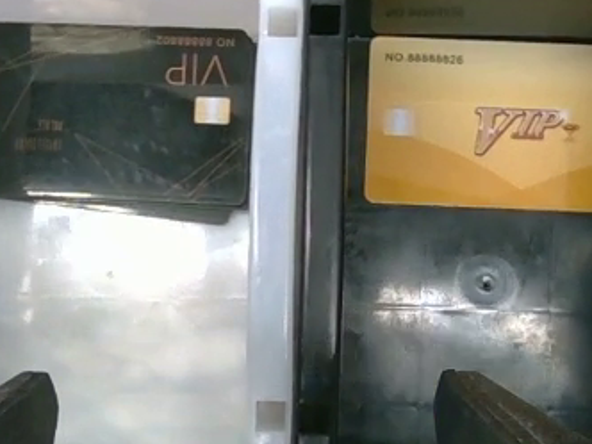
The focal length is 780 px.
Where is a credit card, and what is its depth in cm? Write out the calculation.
Position in the image: (500, 118)
Edge pixels: (498, 207), (505, 41)
Apparent span = sqrt((505 - 498)^2 + (207 - 41)^2) = 166 px
Real span: about 5.3 cm
Distance from the camera = focal length * real span / apparent span = 780 * 5.3 / 166 = 24.9 cm
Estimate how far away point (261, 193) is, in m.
0.172
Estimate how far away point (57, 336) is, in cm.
25.1
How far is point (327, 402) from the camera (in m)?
0.172
